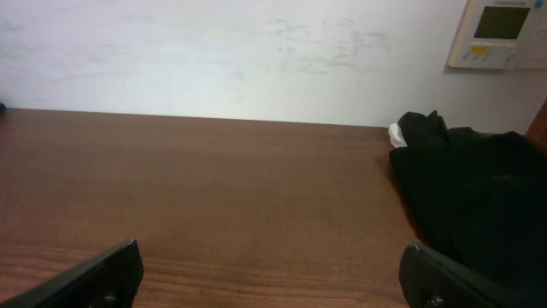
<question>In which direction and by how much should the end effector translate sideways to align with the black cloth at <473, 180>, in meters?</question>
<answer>About 0.301 meters to the right.</answer>
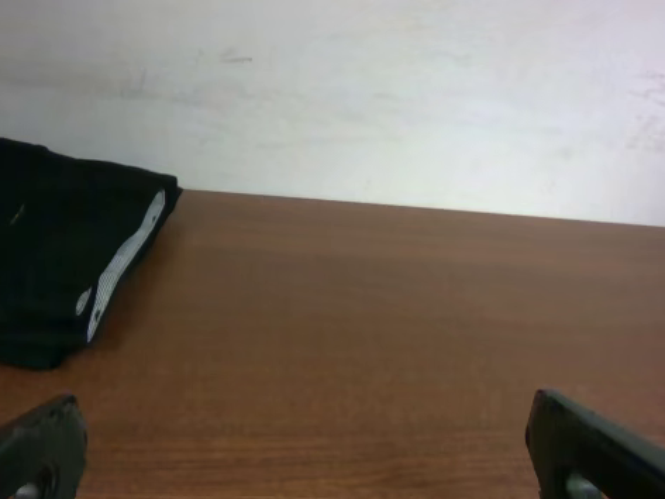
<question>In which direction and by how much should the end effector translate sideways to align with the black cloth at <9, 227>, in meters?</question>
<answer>About 0.269 meters to the left.</answer>
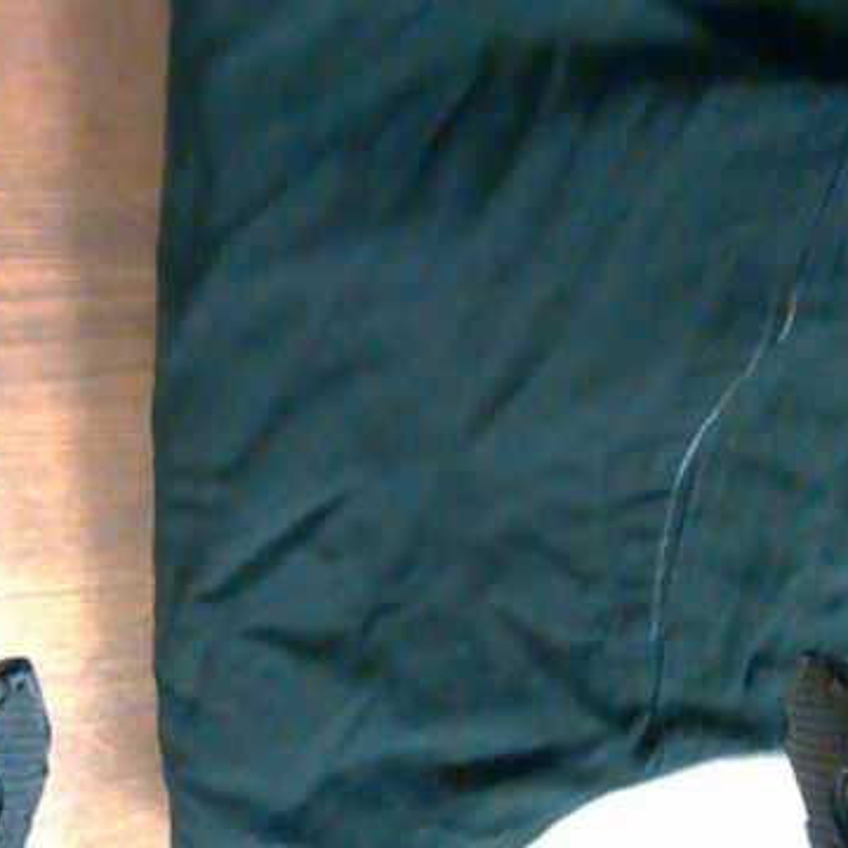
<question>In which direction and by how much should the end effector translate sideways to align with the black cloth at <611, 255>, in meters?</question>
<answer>About 0.056 meters to the right.</answer>
